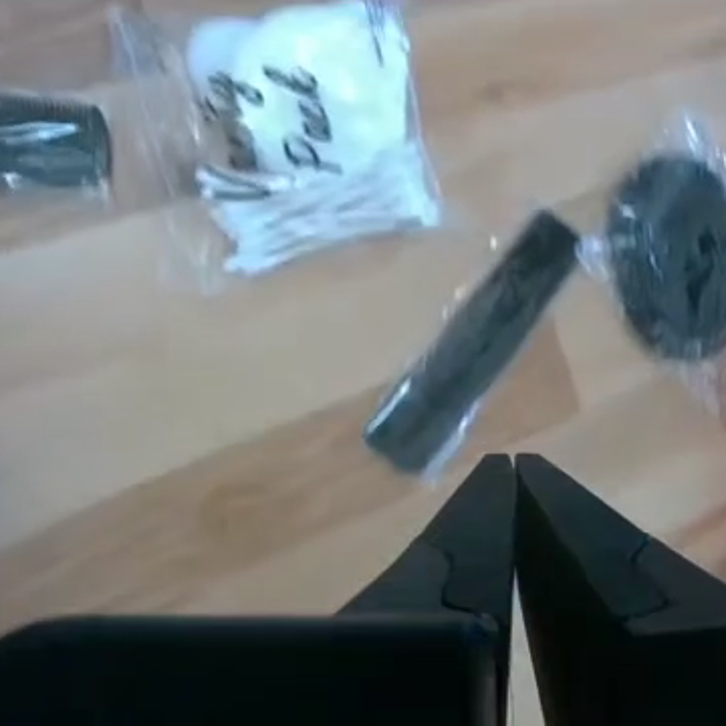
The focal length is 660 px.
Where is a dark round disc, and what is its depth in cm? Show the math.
Position in the image: (680, 263)
Edges: (659, 158), (696, 360)
Span in the image = √((696 - 659)² + (360 - 158)²) = 205 px
Real span ≈ 9.7 cm
Depth = focal length · real span / span in the image = 660 · 9.7 / 205 = 31.2 cm
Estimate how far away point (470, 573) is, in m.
0.065
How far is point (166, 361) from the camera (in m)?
0.229
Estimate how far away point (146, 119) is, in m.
0.221
